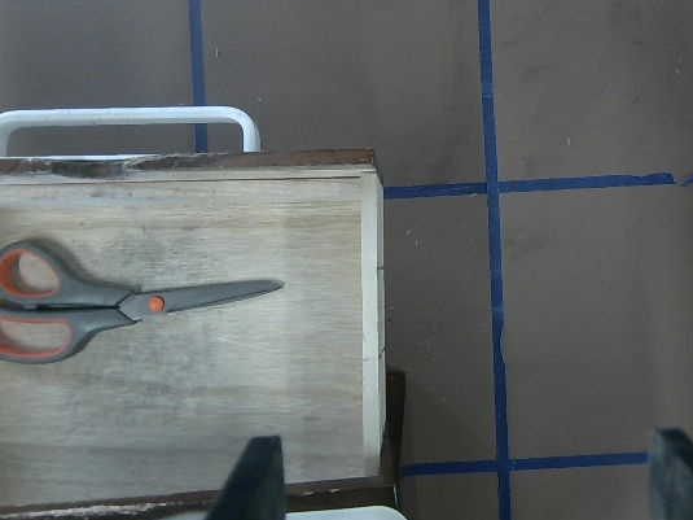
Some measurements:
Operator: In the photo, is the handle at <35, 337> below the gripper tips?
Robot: No.
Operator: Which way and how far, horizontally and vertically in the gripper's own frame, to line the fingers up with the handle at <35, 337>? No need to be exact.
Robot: Left 26cm, then down 4cm.
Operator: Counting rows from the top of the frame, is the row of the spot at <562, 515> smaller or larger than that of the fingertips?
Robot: Larger.
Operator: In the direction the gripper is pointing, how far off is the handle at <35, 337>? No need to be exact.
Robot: 23cm.
